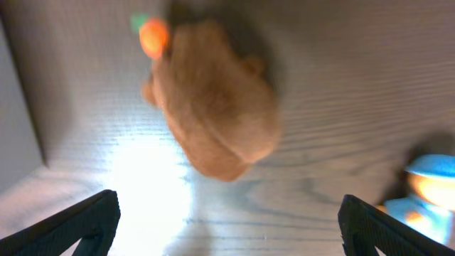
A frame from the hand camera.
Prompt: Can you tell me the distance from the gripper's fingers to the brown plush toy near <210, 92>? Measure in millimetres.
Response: 71 millimetres

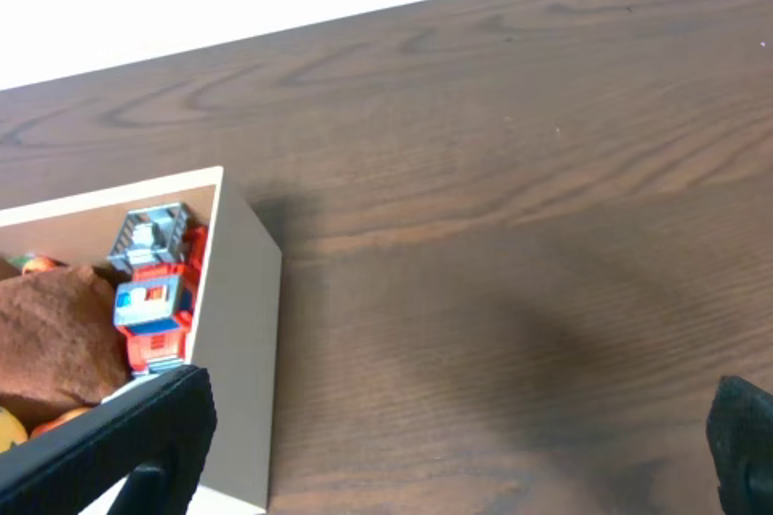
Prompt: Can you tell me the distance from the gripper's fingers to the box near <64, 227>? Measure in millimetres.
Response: 357 millimetres

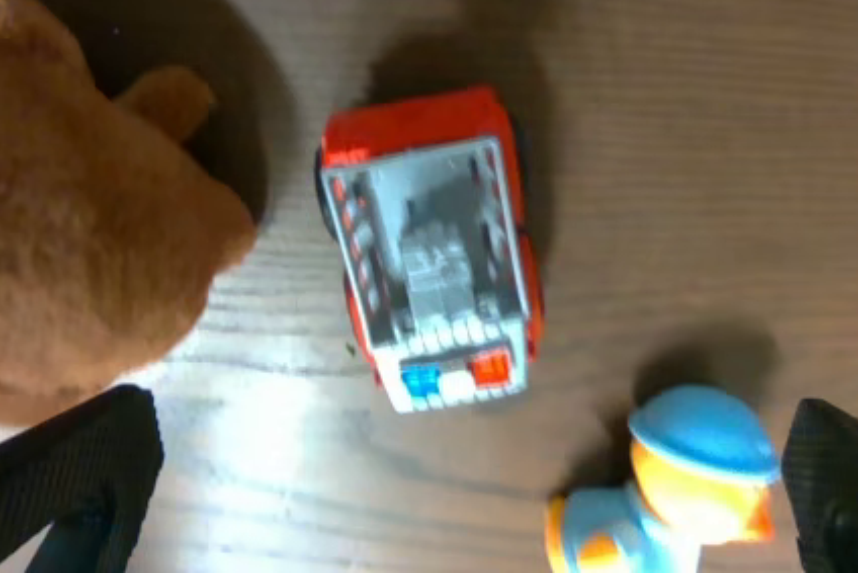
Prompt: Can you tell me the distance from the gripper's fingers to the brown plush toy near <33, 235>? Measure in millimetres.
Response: 110 millimetres

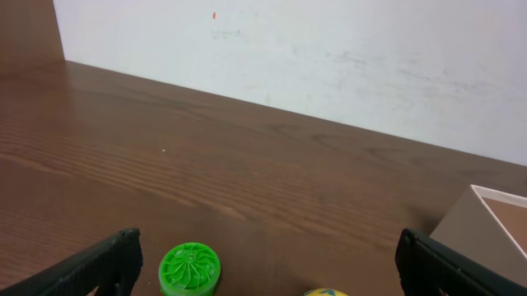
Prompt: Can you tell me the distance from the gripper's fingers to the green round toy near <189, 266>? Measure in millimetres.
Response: 164 millimetres

